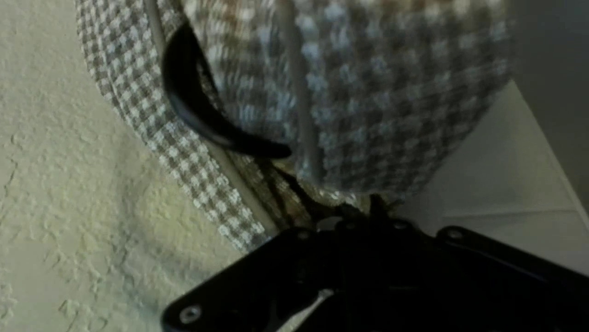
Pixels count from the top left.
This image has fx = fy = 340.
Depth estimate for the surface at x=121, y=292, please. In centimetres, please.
15.5 cm from the camera.

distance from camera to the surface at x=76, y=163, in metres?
It's roughly 0.177 m from the lens.

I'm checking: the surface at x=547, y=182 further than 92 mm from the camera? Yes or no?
yes

